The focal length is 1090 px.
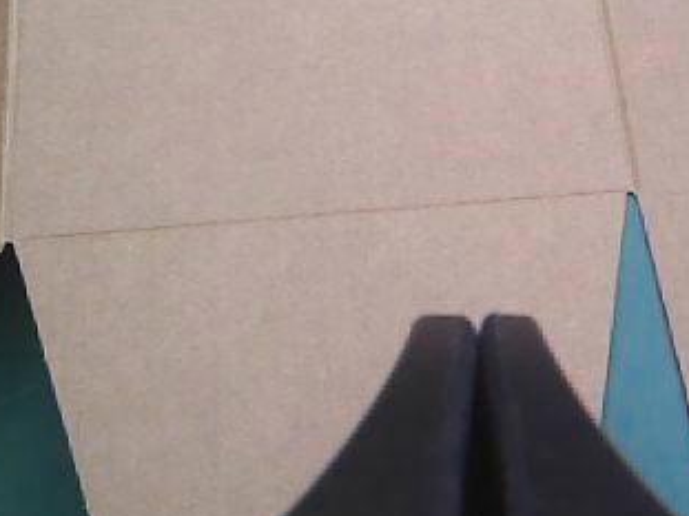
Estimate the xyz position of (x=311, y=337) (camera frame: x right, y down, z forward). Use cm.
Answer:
(-0.9, 2.1, 30.7)

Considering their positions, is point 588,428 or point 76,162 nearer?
point 588,428

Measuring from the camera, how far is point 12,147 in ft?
1.094

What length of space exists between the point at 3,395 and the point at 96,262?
0.156ft

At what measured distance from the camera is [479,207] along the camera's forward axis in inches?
12.82

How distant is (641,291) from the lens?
1.030 feet

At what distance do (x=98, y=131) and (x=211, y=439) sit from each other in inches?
3.88

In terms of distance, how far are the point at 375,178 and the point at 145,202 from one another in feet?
0.218

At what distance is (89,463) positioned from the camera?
0.300 metres

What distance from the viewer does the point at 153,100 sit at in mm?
336

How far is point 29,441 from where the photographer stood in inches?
12.89

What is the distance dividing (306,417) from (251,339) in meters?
0.026

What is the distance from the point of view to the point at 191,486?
296 mm

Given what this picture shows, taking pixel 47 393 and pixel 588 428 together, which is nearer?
pixel 588 428

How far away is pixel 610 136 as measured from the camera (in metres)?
0.331

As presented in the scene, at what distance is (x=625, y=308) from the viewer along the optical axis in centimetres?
31.3

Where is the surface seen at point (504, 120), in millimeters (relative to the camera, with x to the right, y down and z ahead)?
(50, -42, 337)

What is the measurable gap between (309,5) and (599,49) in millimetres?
95

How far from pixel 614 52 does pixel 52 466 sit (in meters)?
0.205

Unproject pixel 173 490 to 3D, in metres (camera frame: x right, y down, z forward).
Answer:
(-0.042, 0.058, 0.296)

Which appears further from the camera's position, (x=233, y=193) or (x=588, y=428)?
(x=233, y=193)
